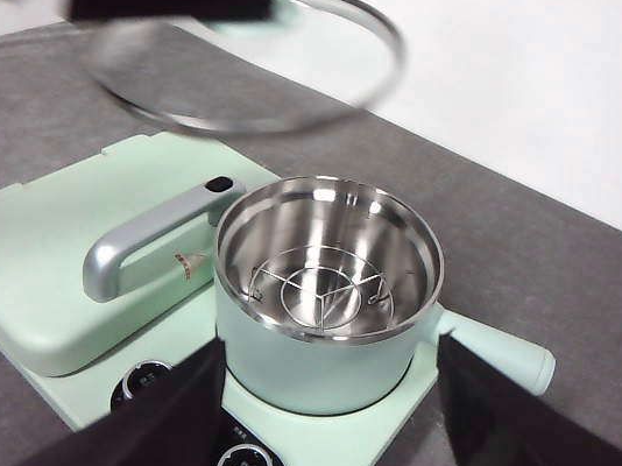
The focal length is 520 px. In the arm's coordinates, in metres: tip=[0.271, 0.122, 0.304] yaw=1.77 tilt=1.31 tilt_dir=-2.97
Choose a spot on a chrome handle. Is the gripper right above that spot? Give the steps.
Chrome handle: pixel (156, 223)
Going straight down, the gripper lands: below the picture
Error right in the picture ≈ -0.110 m
Error up in the picture ≈ 0.218 m
Picture right, in the arm's axes = (cos(yaw), sin(yaw)) = (cos(1.77), sin(1.77)) = (-0.198, 0.980)
Picture up, in the arm's axes = (-sin(yaw), cos(yaw)) = (-0.980, -0.198)
Move = error right × picture right + error up × picture up = -0.110 × (-0.198, 0.980) + 0.218 × (-0.980, -0.198) = (-0.192, -0.151) m
Target = tip + move = (0.271, 0.122) + (-0.192, -0.151) = (0.079, -0.029) m
Distance to move = √((-0.192)² + (-0.151)²) = 0.244 m
Lined up (within 0.02 m)? 0.244 ≥ 0.02, so no
